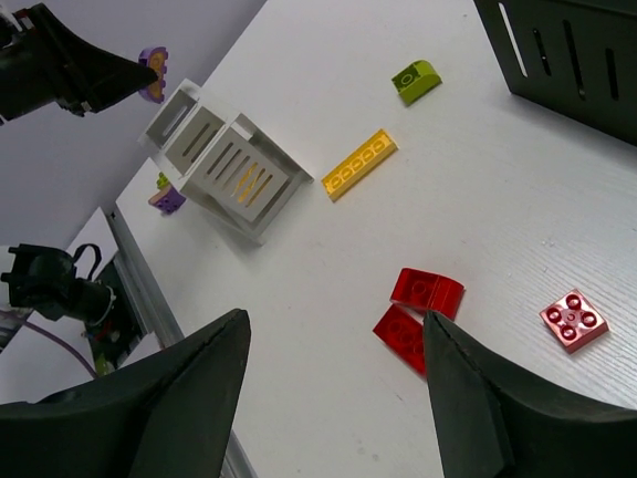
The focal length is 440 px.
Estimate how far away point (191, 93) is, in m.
0.538
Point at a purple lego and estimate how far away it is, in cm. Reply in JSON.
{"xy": [153, 58], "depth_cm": 48.6}
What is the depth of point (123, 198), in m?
0.856
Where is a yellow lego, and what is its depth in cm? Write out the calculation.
Location: (379, 146)
Edge pixels: (326, 192), (389, 138)
Apparent span = sqrt((389 - 326)^2 + (192 - 138)^2) = 83 px
Actual span ≈ 9.5 cm
Distance from the camera = focal length * actual span / apparent span = 440 * 9.5 / 83 = 50.4 cm
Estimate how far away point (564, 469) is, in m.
0.054
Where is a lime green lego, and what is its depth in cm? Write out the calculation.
Location: (418, 78)
Edge pixels: (398, 92), (433, 68)
Apparent span = sqrt((433 - 398)^2 + (92 - 68)^2) = 42 px
Actual span ≈ 4.6 cm
Distance from the camera = focal length * actual span / apparent span = 440 * 4.6 / 42 = 48.2 cm
